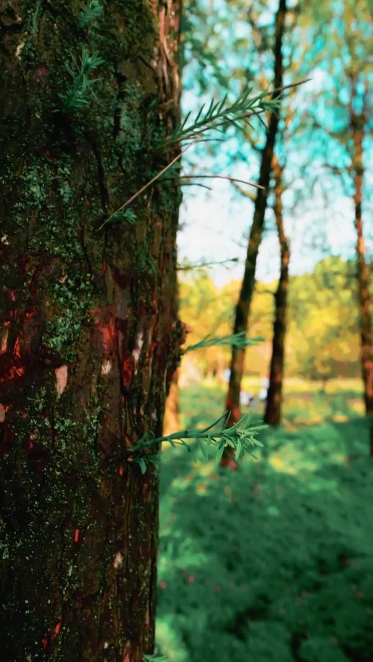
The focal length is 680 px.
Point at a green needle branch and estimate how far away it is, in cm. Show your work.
Pixel: (207, 439)
Opposite edges: (129, 449), (267, 426)
Size in the image = √((267 − 129)² + (449 − 426)²) = 140 px
Real size ≈ 11.1 cm
Distance from the camera = focal length × real size ÷ size in the image = 680 × 11.1 ÷ 140 = 53.9 cm
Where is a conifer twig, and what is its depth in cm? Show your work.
Pixel: (144, 187)
Opposite edges: (98, 229), (191, 144)
Size in the image = √((191 − 98)² + (229 − 144)²) = 126 px
Real size ≈ 10.3 cm
Distance from the camera = focal length × real size ÷ size in the image = 680 × 10.3 ÷ 126 = 55.6 cm
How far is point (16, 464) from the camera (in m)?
0.532
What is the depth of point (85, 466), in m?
0.547
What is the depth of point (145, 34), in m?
0.577
